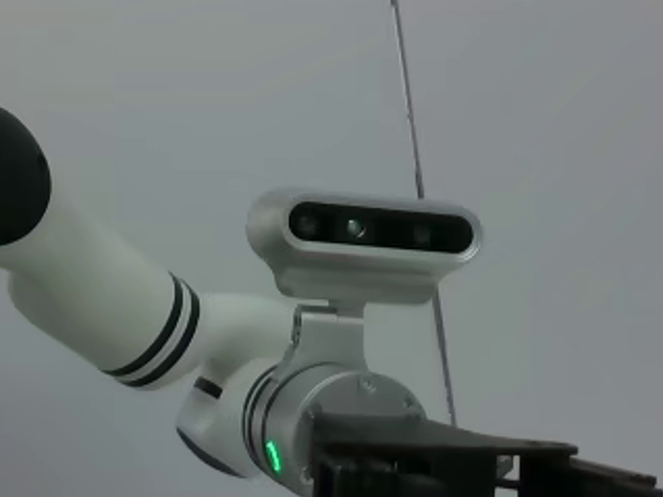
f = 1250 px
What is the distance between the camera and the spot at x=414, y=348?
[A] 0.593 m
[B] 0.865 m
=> B
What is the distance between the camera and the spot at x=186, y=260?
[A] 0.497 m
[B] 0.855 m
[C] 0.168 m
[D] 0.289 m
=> B
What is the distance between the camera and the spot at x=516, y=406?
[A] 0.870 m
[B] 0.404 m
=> A
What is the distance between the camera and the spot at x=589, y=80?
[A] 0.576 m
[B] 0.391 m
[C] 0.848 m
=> C
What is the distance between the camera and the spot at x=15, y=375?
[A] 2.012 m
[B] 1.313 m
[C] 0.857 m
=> C
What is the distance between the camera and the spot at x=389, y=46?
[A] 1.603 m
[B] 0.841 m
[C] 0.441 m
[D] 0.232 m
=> B
